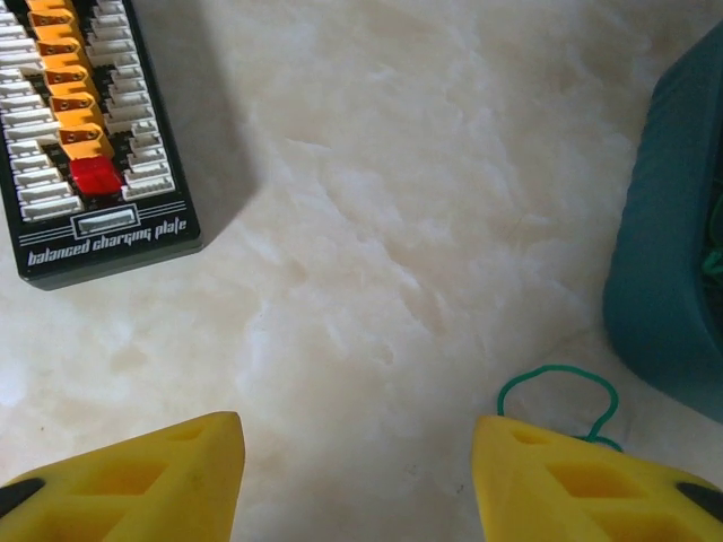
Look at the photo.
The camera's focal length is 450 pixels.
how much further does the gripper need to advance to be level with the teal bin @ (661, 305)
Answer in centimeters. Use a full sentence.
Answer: The forward offset of the teal bin @ (661, 305) from the gripper's fingertips along the tool axis is 9.5 centimeters.
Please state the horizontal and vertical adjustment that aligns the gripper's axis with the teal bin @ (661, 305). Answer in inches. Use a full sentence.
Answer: The sideways and vertical offset from the gripper's axis to the teal bin @ (661, 305) is 5.1 inches right and 0.9 inches down.
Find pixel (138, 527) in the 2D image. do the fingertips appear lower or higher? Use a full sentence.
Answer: The fingertips are higher in the 2D image.
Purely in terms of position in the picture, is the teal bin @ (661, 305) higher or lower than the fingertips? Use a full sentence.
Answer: The teal bin @ (661, 305) is higher in the picture.
